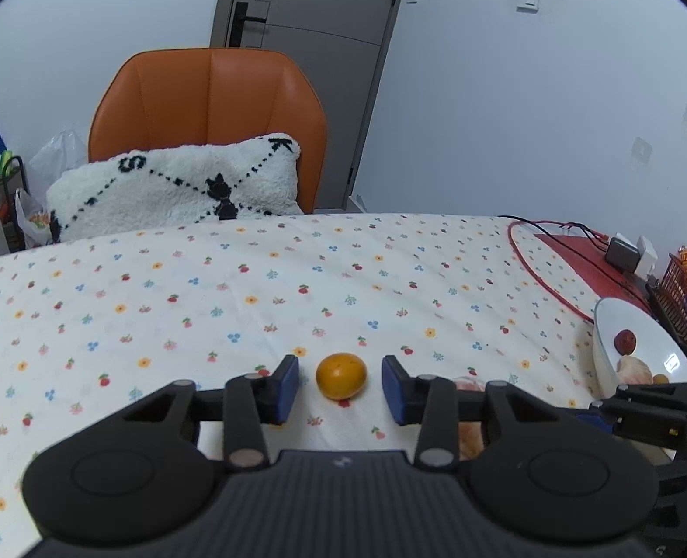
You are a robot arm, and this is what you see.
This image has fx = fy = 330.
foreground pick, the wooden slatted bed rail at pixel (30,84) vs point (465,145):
Not in view
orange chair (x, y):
(210,103)
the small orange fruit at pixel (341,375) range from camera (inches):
6
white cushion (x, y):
(180,186)
